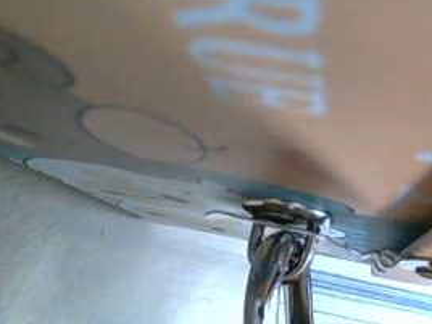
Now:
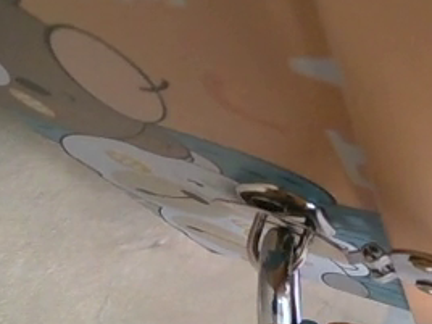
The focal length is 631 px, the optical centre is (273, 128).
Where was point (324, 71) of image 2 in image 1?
moved
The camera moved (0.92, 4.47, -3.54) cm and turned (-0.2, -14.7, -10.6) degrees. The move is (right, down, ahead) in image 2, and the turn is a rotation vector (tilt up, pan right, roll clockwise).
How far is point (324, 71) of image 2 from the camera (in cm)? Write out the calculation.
Same point in image 1: it moved, so can't triangulate
Estimated depth ≈ 5.1 cm
